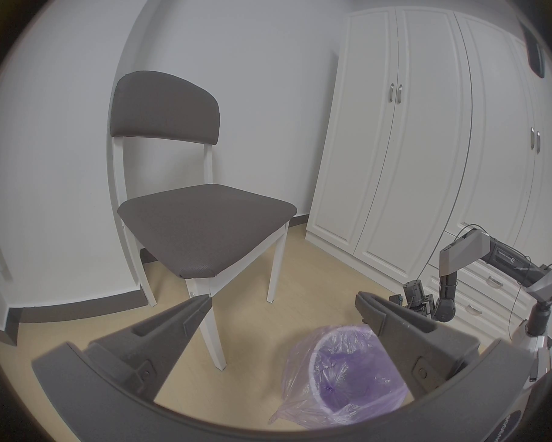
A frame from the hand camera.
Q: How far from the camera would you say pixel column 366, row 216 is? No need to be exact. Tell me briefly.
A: The z-distance from the camera to pixel column 366, row 216 is 81 centimetres.
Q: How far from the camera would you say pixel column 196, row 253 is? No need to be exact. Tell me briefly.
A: The z-distance from the camera to pixel column 196, row 253 is 20 centimetres.
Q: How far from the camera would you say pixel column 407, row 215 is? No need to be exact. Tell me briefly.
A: The z-distance from the camera to pixel column 407, row 215 is 64 centimetres.
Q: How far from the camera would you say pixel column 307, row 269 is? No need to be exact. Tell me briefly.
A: The z-distance from the camera to pixel column 307, row 269 is 88 centimetres.
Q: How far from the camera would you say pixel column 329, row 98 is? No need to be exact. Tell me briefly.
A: The z-distance from the camera to pixel column 329, row 98 is 105 centimetres.
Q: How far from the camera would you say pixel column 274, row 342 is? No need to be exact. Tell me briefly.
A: The z-distance from the camera to pixel column 274, row 342 is 47 centimetres.
